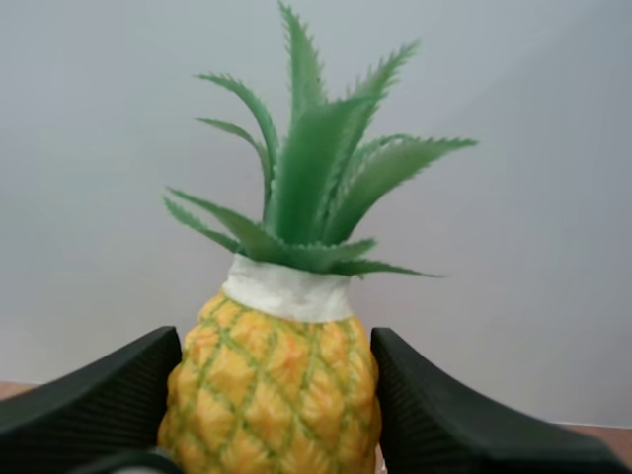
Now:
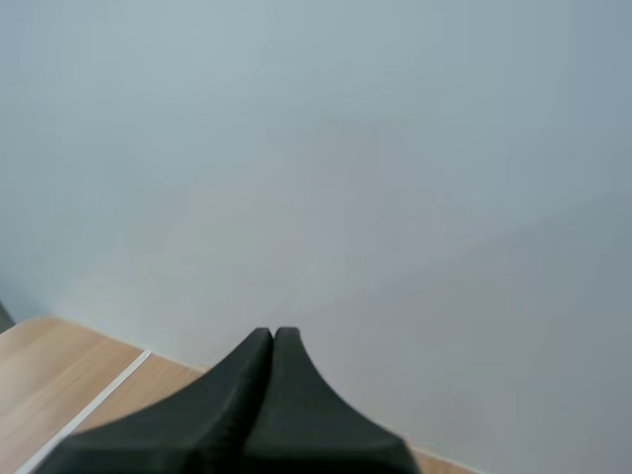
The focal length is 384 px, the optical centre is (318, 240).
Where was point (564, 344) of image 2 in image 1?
[373, 288]
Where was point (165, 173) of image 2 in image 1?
[46, 220]
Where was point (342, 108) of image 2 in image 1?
[176, 148]
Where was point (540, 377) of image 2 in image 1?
[369, 317]
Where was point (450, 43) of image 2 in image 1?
[235, 98]
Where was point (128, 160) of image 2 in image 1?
[9, 214]
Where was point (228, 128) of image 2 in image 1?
[94, 175]
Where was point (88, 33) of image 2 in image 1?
out of view
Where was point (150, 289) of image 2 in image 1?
[52, 329]
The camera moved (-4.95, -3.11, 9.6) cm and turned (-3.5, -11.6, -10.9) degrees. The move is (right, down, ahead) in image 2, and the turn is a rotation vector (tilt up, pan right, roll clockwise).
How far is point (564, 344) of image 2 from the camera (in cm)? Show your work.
In image 1: (373, 288)
Lens distortion: small
With the camera's turn undone = (373, 288) rotated by (3.5, 11.6, 10.9) degrees = (446, 284)
Parallax in x = 446 − 564 = -118 px
Pixels from centre = 446 − 318 = 128 px
Depth = (focal length × move right − pixels from centre × move ahead) ÷ parallax = (384 × (-4.95) − 128 × 9.6) ÷ (-118) = (-1900.8 − 1228.8) ÷ (-118) = -3129.6 ÷ (-118) = 26.5 cm
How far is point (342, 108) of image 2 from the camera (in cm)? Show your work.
In image 1: (176, 148)
Lens distortion: small
With the camera's turn undone = (176, 148) rotated by (3.5, 11.6, 10.9) degrees = (278, 110)
Parallax in x = 278 − 342 = -64 px
Pixels from centre = 278 − 318 = -40 px
Depth = (focal length × move right − pixels from centre × move ahead) ÷ parallax = (384 × (-4.95) − (-40) × 9.6) ÷ (-64) = (-1900.8 − (-384)) ÷ (-64) = -1516.8 ÷ (-64) = 23.7 cm
